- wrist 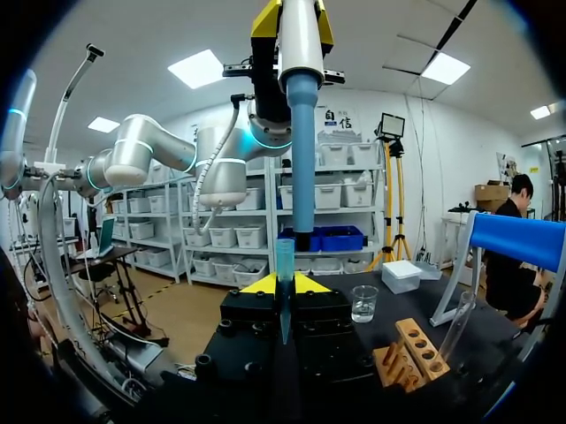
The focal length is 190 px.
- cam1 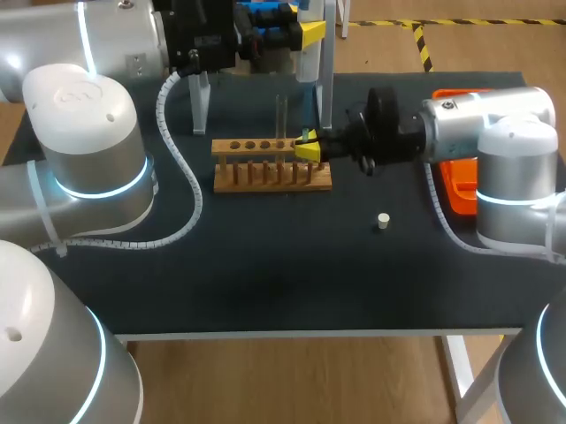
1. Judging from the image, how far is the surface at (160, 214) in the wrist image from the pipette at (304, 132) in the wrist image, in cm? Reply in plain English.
In the real scene, the surface at (160, 214) in the wrist image and the pipette at (304, 132) in the wrist image are separated by 261 centimeters, point to point.
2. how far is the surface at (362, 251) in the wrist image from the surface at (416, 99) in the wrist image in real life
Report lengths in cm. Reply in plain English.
The segment joining the surface at (416, 99) in the wrist image and the surface at (362, 251) in the wrist image has a length of 255 centimeters.
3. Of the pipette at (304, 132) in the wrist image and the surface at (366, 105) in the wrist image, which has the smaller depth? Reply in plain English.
Comparing the pipette at (304, 132) in the wrist image and the surface at (366, 105) in the wrist image, the smaller distance from the camera belongs to the pipette at (304, 132) in the wrist image.
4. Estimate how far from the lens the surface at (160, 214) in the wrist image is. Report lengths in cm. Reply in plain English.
The camera depth at the surface at (160, 214) in the wrist image is 207 centimeters.
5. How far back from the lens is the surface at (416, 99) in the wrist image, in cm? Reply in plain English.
The surface at (416, 99) in the wrist image is at a depth of 205 centimeters.
